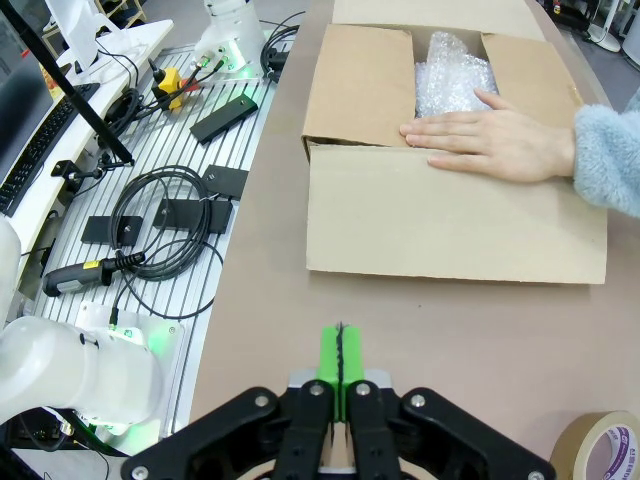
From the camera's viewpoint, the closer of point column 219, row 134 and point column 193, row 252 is point column 193, row 252.
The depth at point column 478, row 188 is 32.5 centimetres.
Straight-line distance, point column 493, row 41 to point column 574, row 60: 31.7 centimetres.
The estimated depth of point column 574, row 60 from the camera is 53.0 centimetres.
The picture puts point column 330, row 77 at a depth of 39.4 centimetres.
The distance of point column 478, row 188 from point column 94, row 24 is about 109.9 centimetres.
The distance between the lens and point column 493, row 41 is 41.0 centimetres.
